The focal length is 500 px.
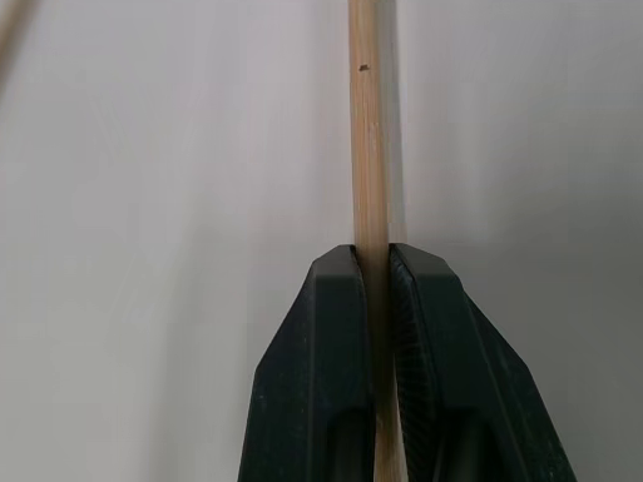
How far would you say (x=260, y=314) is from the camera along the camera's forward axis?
0.107 meters

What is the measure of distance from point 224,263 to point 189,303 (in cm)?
1.2

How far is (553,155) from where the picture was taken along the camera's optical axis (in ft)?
0.386

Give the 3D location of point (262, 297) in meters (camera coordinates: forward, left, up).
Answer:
(0.109, 0.013, -0.012)

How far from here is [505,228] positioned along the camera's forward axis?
0.110 m

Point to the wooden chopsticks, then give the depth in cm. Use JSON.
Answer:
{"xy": [365, 84], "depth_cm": 11.9}

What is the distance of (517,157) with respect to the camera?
11.8 centimetres

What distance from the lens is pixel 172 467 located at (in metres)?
0.098

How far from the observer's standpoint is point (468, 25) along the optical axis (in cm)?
13.2

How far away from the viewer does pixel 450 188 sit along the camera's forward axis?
11.5cm

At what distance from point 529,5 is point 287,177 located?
86 mm

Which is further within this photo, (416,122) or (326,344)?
(416,122)

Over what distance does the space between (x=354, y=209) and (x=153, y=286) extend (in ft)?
0.161

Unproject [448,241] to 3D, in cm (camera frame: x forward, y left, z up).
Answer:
(11.0, -2.8, 0.0)

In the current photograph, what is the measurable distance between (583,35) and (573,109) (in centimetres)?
2.6

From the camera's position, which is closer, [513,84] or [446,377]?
[446,377]

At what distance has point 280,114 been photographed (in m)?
0.126
